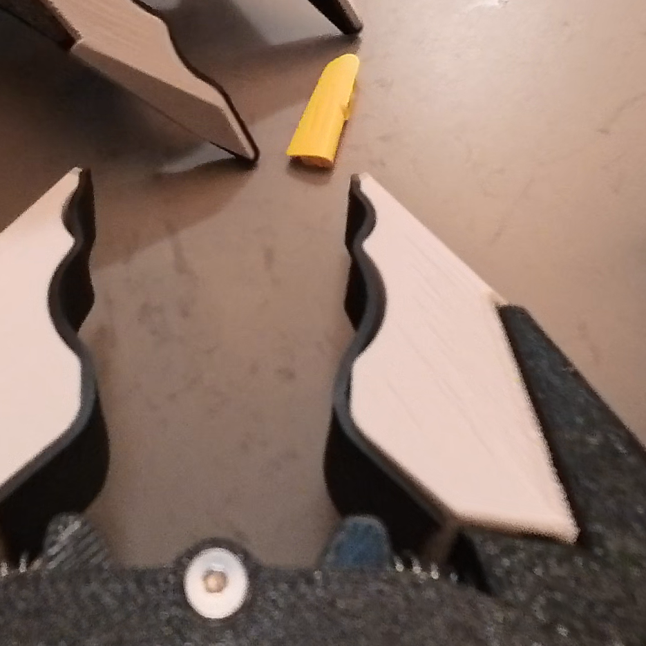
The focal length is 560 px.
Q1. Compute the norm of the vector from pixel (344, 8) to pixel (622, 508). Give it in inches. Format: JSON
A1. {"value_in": 6.2}

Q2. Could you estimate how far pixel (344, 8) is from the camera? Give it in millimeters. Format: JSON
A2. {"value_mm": 169}

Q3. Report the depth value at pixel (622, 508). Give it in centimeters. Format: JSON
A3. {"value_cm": 7.3}

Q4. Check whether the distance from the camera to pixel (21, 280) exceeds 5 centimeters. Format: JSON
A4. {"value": true}

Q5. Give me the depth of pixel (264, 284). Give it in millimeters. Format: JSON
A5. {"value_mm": 168}

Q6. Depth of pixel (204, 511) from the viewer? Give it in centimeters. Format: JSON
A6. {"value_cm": 15.6}

